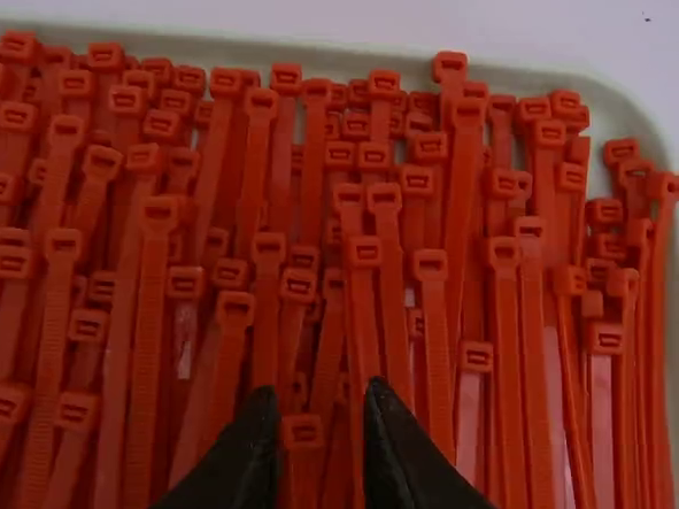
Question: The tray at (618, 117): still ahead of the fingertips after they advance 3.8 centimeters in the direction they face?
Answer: yes

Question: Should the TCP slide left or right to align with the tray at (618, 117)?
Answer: right

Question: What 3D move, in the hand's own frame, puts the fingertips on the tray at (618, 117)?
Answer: right 9.6 centimeters, then up 4.5 centimeters, then forward 7.7 centimeters

